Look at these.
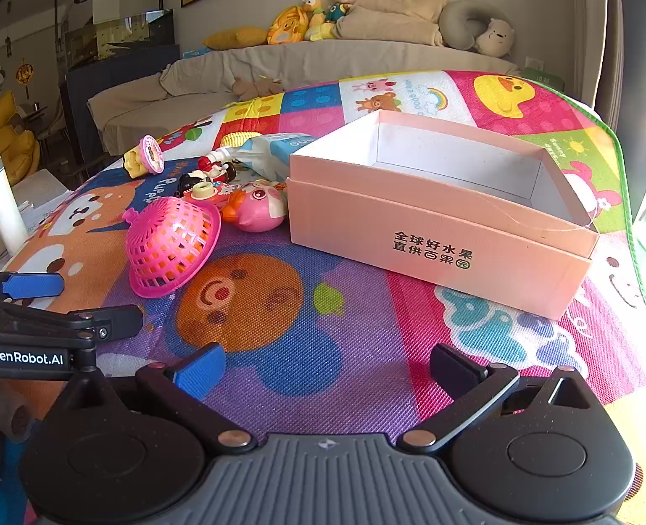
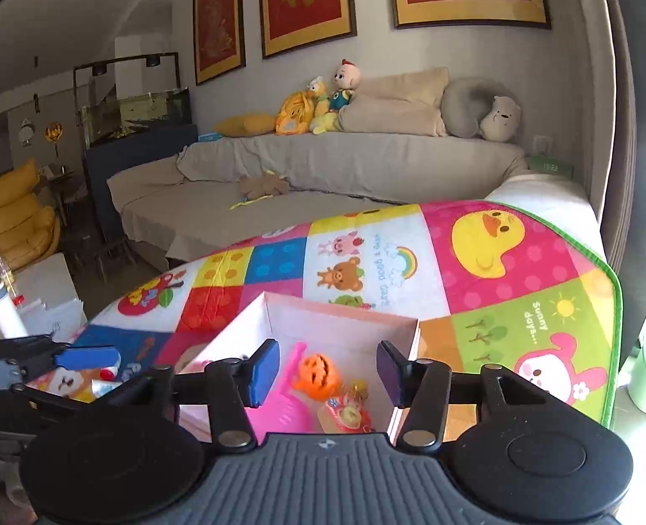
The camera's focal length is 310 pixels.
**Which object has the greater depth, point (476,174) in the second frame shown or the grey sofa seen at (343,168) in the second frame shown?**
grey sofa seen at (343,168) in the second frame shown

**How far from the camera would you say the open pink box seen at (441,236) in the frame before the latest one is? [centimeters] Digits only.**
17.2

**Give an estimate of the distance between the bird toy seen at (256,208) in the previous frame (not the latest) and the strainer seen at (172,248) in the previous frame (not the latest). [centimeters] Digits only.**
6.9

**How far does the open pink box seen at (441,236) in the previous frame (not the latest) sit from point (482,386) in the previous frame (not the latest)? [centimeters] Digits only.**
11.3

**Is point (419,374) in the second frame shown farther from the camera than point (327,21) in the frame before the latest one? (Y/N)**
N.

